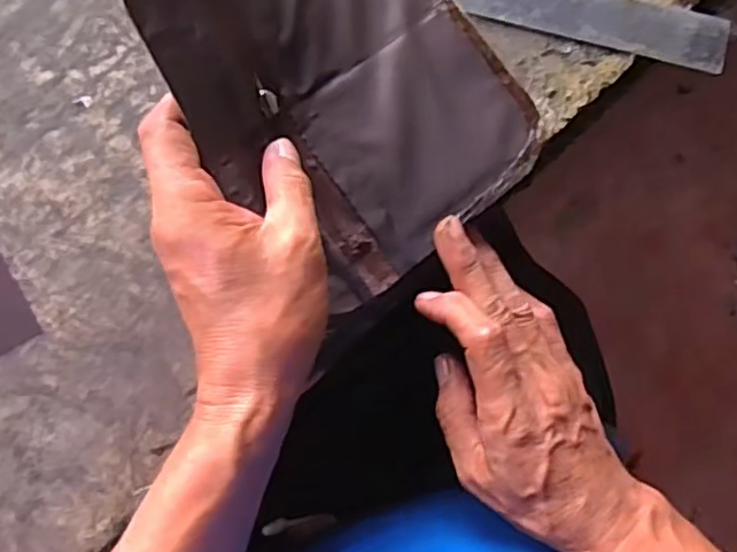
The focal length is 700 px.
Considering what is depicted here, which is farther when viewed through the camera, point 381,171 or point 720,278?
point 720,278

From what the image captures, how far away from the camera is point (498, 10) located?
13.85 inches

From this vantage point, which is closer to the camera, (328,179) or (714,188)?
(328,179)

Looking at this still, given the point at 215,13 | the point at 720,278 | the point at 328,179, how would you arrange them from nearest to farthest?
the point at 215,13, the point at 328,179, the point at 720,278

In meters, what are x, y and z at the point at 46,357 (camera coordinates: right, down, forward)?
(-0.154, 0.038, 0.339)

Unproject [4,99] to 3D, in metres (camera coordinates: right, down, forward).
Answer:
(-0.177, -0.086, 0.340)

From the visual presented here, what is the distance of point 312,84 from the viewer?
1.077ft

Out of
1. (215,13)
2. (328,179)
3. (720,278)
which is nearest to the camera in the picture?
(215,13)

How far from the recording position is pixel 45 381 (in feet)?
1.111

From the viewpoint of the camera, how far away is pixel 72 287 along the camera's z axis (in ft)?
1.111

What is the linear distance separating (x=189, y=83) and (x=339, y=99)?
8.0 cm

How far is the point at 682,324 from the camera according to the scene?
114.8 centimetres

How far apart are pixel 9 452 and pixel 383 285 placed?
0.194m

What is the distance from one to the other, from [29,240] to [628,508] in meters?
0.319

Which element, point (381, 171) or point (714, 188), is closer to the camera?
point (381, 171)

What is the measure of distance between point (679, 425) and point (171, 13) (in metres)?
1.123

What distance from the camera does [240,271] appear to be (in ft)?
0.883

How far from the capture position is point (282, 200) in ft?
0.955

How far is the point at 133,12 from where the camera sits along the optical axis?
259 millimetres

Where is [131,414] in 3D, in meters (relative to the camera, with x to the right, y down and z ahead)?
(-0.114, 0.066, 0.340)

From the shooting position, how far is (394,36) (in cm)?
34.3

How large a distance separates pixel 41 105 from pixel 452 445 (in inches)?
10.40

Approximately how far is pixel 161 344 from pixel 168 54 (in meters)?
0.140
